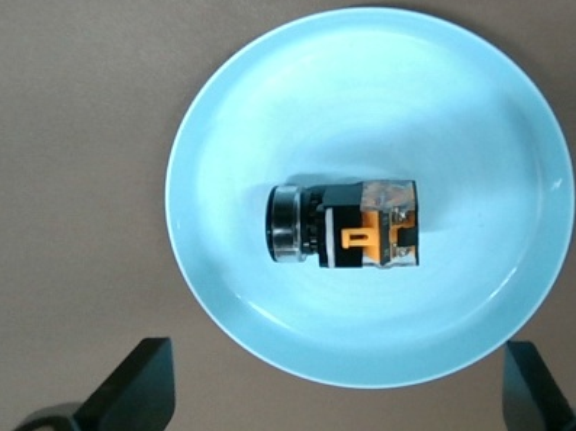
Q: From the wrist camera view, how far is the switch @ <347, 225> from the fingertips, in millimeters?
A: About 82 mm
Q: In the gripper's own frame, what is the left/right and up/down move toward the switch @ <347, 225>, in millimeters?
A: 1 mm to the left; 27 mm up
